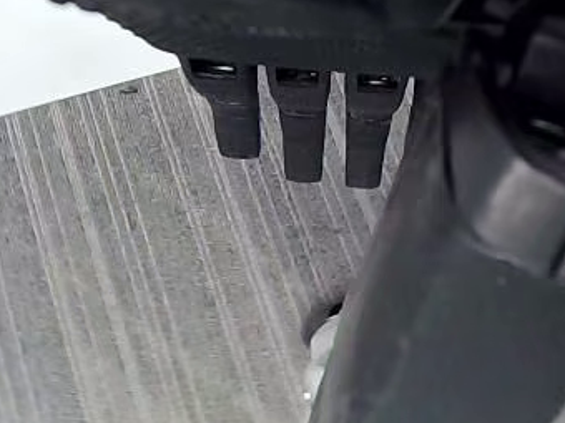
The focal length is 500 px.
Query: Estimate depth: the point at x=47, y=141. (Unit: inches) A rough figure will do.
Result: 30
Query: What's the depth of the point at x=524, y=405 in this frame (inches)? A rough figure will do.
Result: 3
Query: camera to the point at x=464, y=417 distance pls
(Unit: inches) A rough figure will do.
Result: 3
